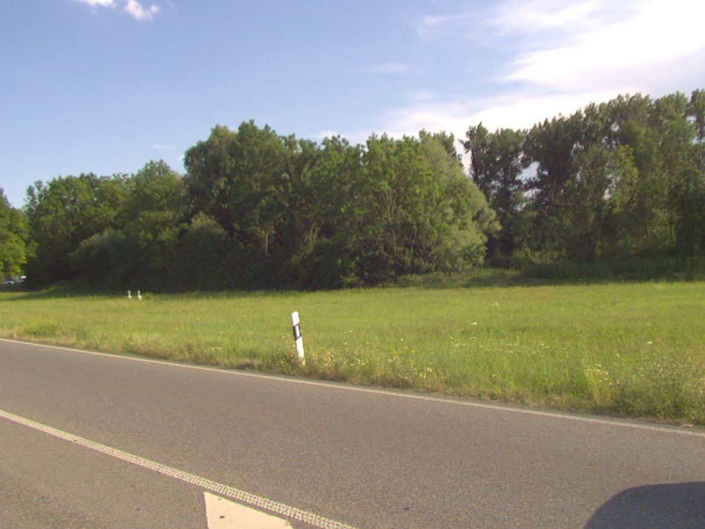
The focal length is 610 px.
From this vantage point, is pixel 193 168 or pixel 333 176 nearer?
pixel 333 176

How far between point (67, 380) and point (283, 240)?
164 feet

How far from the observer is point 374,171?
54943 millimetres

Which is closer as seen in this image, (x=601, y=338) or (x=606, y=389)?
(x=606, y=389)

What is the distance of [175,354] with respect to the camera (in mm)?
12486

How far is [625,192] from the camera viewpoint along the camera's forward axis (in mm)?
43095

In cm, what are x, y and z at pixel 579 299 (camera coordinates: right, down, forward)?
(1080, 162, 2879)

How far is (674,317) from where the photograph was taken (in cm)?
1648

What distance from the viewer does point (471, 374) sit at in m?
8.63

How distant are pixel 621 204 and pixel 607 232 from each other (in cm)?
301

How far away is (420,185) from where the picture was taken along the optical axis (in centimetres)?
4856

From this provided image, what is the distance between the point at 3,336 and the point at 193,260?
4878 cm

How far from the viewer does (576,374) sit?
8.44 metres

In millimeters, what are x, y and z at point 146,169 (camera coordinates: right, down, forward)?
(-24383, -10870, 72189)

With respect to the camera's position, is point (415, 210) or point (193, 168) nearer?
point (415, 210)

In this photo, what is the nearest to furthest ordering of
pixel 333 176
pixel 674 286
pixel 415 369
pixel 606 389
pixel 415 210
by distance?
pixel 606 389, pixel 415 369, pixel 674 286, pixel 333 176, pixel 415 210

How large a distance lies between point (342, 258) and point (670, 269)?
26.4m

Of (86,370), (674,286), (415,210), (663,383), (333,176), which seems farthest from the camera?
(415,210)

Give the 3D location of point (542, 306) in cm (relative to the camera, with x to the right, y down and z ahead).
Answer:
(800, 172, 2553)

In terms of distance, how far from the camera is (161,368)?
11074 mm

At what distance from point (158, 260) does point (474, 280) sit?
38.4 m

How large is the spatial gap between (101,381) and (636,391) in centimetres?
773

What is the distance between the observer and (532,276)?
4533 cm
